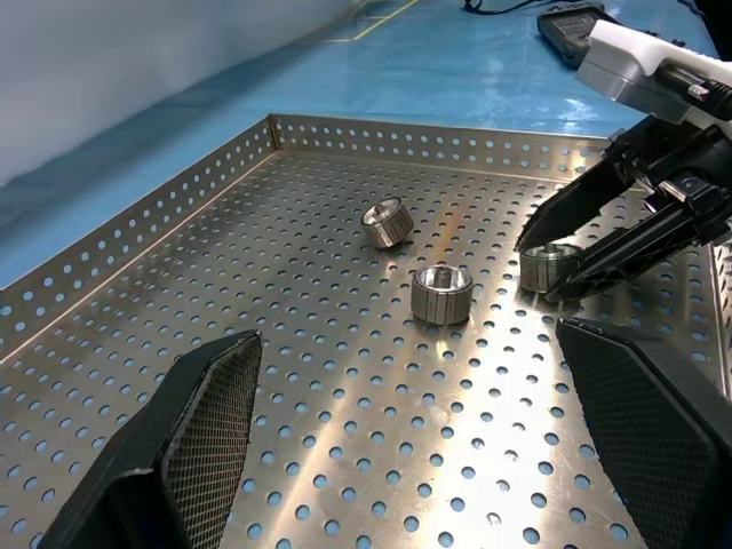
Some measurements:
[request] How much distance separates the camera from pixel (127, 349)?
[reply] 28.2 centimetres or so.
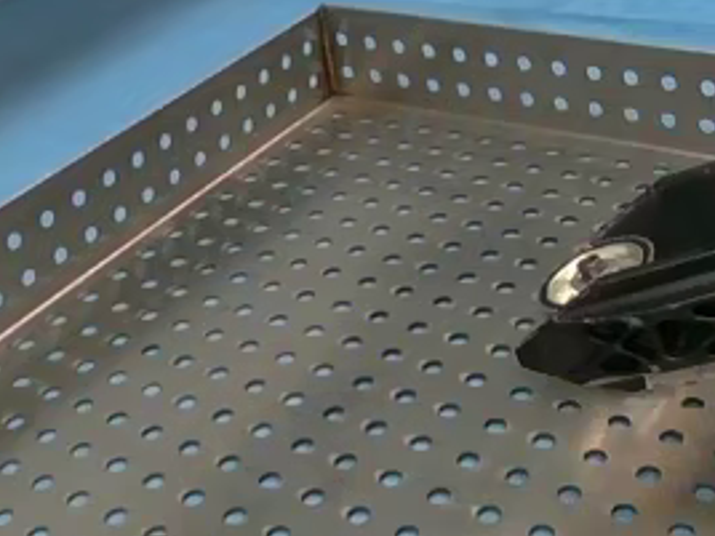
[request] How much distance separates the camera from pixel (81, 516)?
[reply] 27.8 centimetres or so.
